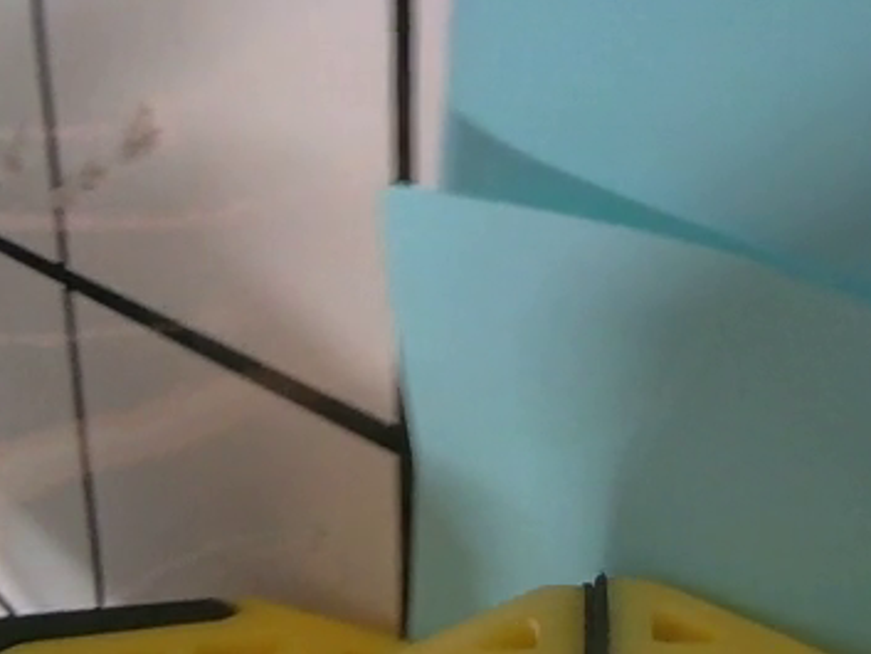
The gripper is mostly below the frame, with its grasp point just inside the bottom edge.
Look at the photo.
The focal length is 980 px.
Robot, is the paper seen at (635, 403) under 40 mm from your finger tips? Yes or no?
yes
